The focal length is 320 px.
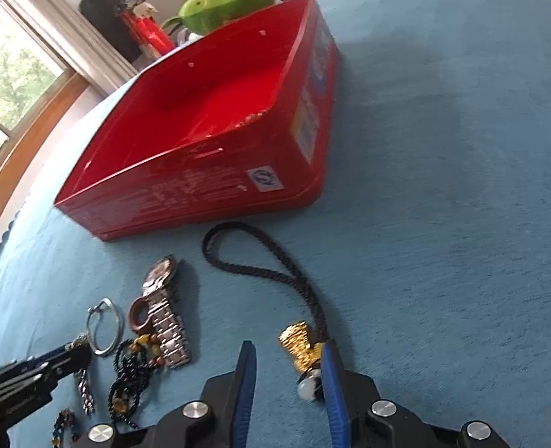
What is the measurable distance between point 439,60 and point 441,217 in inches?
6.55

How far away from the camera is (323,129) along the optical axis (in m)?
0.213

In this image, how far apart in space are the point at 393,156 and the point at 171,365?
0.616 feet

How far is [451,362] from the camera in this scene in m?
0.111

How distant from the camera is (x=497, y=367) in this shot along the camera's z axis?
100 mm

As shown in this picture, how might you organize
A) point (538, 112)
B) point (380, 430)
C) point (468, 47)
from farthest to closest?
point (468, 47) > point (538, 112) > point (380, 430)

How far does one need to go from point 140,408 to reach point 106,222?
163mm

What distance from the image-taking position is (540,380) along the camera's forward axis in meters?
0.086

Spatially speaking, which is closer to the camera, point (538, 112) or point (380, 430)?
point (380, 430)

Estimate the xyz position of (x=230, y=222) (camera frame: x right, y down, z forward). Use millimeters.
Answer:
(-30, -1, 212)

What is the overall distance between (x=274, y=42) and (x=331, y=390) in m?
0.347

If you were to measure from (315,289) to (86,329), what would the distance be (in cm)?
21.0

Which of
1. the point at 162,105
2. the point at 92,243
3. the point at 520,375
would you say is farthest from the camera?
the point at 162,105

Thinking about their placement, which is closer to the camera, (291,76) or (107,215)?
(291,76)

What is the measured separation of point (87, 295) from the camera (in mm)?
262

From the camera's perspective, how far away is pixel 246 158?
16.6 centimetres

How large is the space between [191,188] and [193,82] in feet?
0.819

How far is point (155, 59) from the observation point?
2084mm

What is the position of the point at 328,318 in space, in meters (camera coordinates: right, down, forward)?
(0.026, 0.046, 0.149)

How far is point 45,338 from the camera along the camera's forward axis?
26.9 centimetres

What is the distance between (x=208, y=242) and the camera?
0.214 m

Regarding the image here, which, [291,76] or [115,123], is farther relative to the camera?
[115,123]

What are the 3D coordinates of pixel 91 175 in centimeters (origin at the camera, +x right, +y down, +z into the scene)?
(-20.0, -5.9, 30.3)
